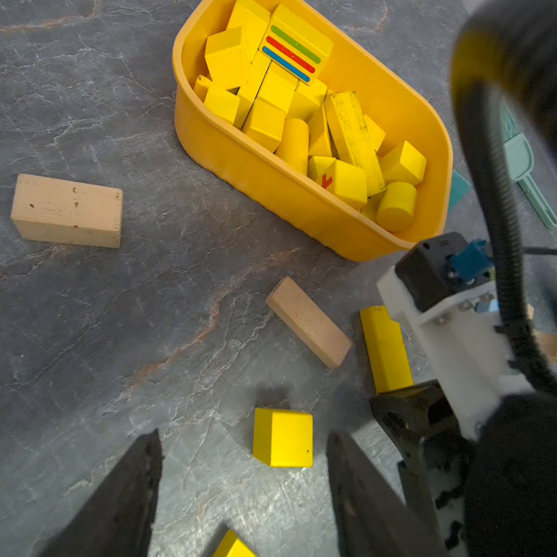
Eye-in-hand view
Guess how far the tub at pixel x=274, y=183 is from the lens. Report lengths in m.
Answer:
~0.233 meters
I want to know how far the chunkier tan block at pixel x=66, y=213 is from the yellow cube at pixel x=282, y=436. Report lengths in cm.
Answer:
~18.7 centimeters
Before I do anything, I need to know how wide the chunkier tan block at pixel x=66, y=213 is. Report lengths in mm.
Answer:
~39 millimeters
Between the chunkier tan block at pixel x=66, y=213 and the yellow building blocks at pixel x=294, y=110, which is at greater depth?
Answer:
the yellow building blocks
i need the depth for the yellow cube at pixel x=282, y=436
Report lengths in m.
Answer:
~0.199 meters
